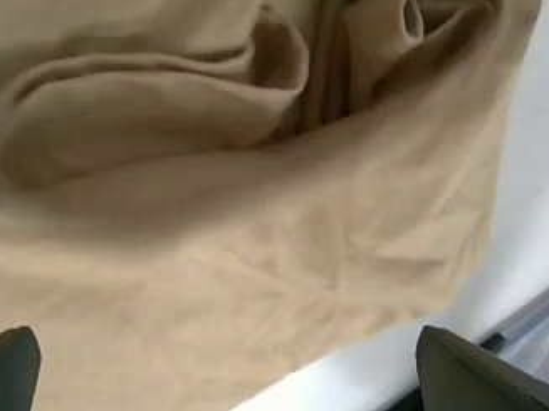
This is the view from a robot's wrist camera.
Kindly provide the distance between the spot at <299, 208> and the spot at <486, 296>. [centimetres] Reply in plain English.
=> Somewhere around 37.7 cm.
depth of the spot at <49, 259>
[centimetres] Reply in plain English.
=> Looks like 17.3 cm.
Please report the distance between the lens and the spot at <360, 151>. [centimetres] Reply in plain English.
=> About 20.9 cm.
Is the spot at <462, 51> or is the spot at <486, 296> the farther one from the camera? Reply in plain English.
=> The spot at <486, 296>, by depth.
